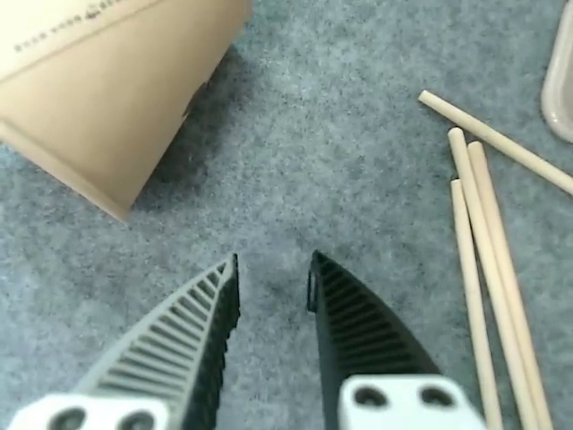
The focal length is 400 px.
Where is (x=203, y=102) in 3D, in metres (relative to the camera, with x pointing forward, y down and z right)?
(0.161, -0.046, -0.033)

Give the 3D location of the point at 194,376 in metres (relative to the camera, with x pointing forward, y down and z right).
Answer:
(0.084, 0.033, -0.019)

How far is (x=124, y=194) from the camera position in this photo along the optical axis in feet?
0.40

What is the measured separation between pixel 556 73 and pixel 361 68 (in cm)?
8.3

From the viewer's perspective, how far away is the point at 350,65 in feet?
0.54

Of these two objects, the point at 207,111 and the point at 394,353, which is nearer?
the point at 394,353

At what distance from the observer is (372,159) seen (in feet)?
0.53

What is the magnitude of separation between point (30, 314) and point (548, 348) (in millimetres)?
202

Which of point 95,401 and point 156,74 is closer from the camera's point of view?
point 95,401

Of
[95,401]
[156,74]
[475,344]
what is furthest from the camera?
[475,344]

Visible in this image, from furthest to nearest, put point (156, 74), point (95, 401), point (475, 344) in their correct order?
point (475, 344), point (156, 74), point (95, 401)

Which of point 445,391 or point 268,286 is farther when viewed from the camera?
point 268,286

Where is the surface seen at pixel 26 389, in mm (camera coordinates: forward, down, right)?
(153, 65, -99)

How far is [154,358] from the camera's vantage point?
88 mm

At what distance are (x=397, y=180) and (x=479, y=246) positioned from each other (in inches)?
1.61

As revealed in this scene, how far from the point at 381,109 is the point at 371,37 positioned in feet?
0.10

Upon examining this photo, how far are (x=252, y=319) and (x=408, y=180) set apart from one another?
0.273 feet

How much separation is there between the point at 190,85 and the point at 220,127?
3.4cm

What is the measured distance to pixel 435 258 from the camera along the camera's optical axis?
6.35 inches

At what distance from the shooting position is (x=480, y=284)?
0.16 metres

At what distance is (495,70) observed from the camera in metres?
0.17

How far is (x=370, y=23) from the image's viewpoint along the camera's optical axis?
0.543 feet

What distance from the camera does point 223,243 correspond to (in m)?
0.16
